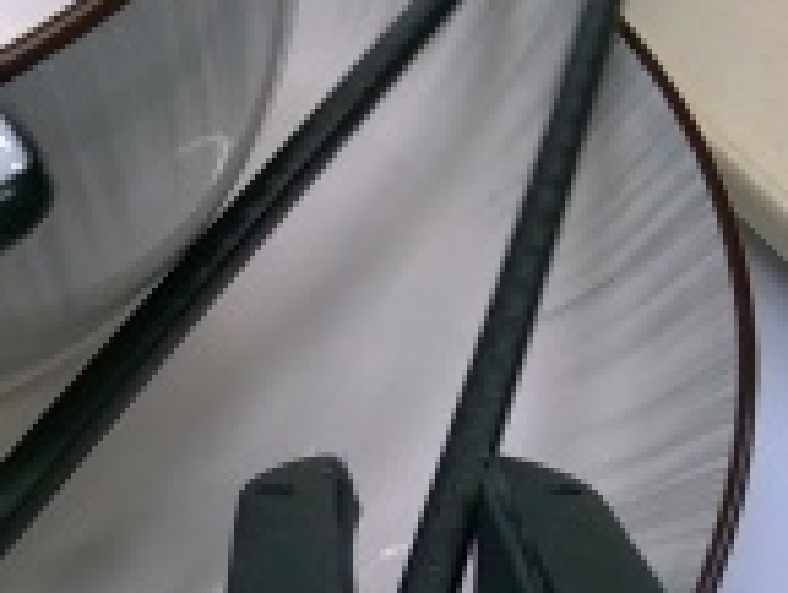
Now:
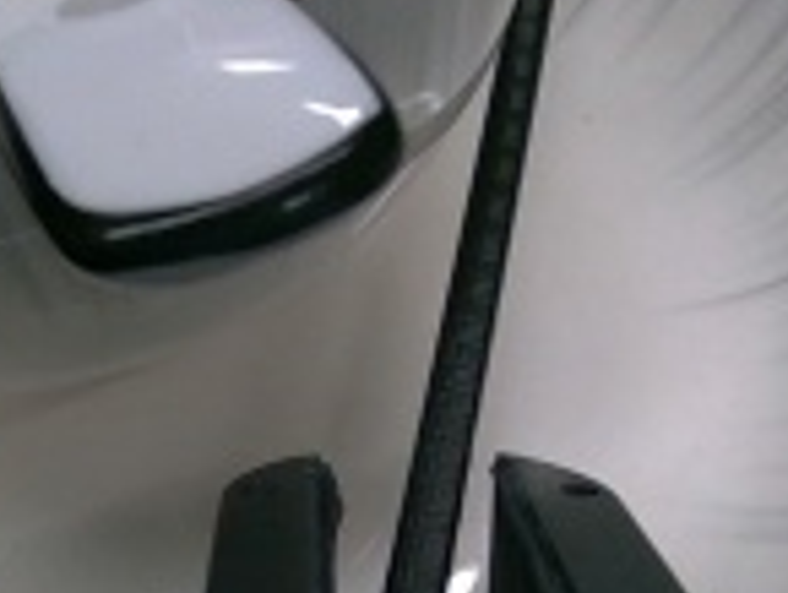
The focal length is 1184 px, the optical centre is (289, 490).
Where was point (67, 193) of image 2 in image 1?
out of view
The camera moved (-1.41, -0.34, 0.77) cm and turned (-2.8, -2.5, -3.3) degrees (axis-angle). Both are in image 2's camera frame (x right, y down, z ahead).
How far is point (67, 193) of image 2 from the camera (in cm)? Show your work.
Match in image 1: out of view, so can't triangulate
Depth: about 5.3 cm
